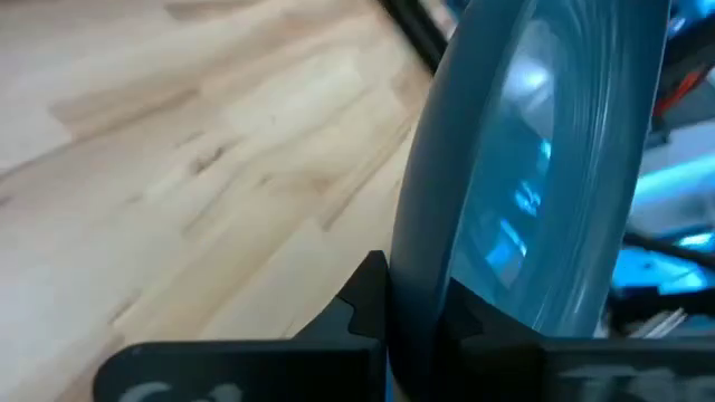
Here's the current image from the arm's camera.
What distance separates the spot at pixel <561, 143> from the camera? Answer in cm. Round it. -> Roughly 17 cm.
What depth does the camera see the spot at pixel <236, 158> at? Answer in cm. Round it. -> 27 cm.
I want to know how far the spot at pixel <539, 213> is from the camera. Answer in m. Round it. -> Its depth is about 0.17 m.
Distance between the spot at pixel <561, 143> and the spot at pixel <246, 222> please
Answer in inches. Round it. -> Around 8 in, point to point.
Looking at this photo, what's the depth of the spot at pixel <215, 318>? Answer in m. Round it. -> 0.23 m from the camera.
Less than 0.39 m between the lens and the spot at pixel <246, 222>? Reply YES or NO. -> YES
